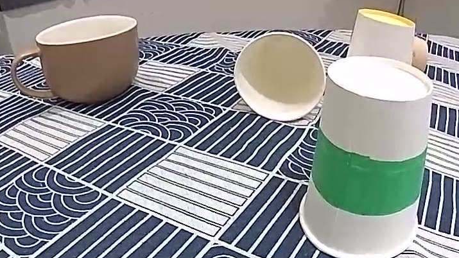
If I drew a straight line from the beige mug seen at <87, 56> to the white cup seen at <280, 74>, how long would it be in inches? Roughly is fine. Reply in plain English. That's roughly 7 inches.
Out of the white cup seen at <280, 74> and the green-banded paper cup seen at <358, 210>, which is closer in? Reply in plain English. It looks like the green-banded paper cup is nearer.
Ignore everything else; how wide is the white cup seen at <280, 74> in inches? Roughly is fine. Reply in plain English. 3 inches, roughly.
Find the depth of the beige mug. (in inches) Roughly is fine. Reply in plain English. Roughly 13 inches from the viewpoint.
